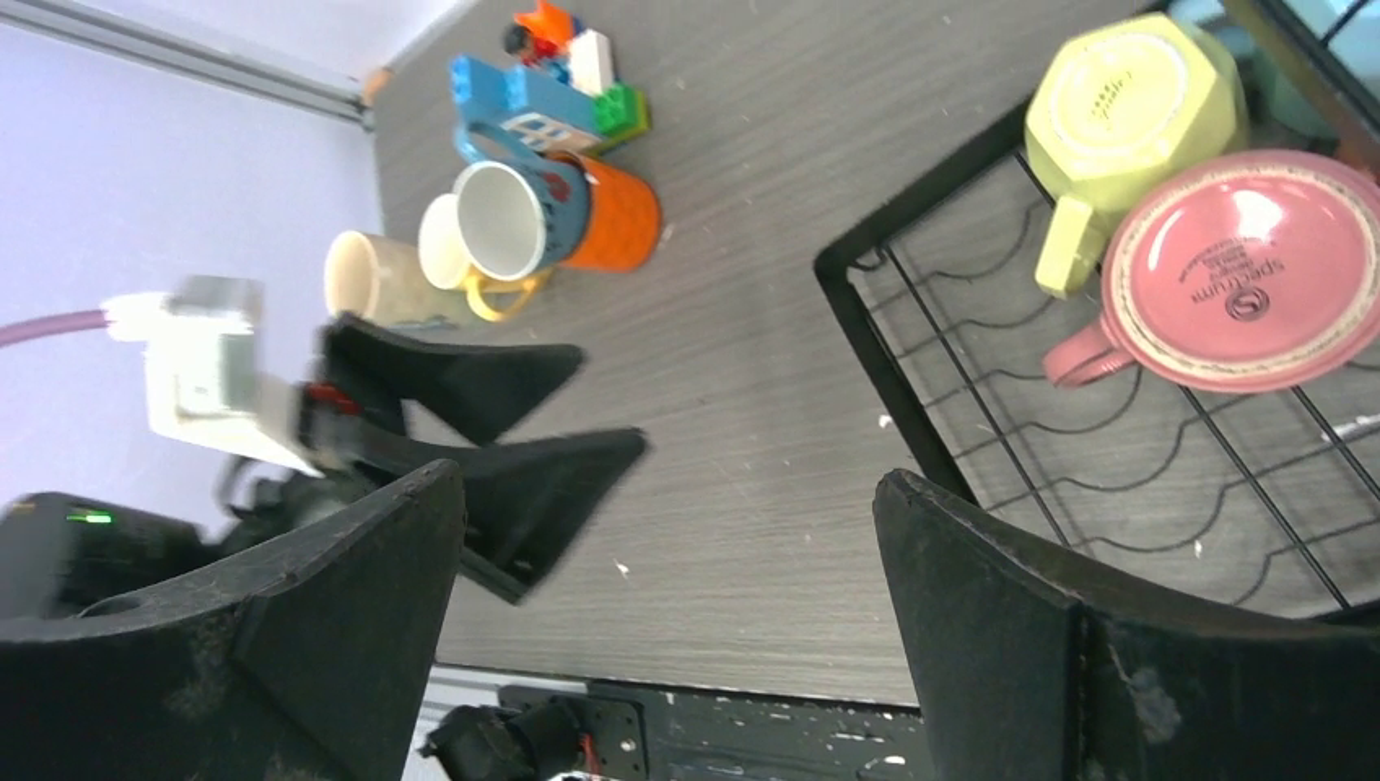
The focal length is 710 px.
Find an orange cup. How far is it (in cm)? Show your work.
Position in the image: (620, 239)
Edges: (604, 163), (604, 270)
Size in pixels = 270 - 163 = 107 px
True size: about 8.3 cm
Distance from the camera = focal length * true size / size in pixels = 710 * 8.3 / 107 = 55.1 cm
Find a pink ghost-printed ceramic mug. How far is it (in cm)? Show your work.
Position in the image: (1244, 253)
Edges: (1211, 161), (1211, 389)
Size in pixels = 389 - 161 = 228 px
True size: about 8.2 cm
Distance from the camera = focal length * true size / size in pixels = 710 * 8.2 / 228 = 25.5 cm
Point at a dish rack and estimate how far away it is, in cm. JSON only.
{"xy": [1209, 488], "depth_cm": 34.8}
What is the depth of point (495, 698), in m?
0.749
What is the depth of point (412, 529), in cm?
12.0
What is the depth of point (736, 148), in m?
0.544
